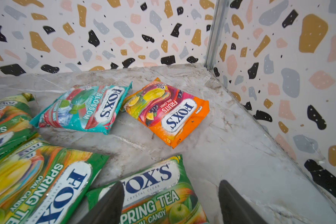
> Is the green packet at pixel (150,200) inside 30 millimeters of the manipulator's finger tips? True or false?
false
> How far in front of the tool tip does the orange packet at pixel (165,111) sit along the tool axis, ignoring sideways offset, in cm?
Around 16.6 centimeters forward.
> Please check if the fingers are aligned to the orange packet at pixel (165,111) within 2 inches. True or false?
true
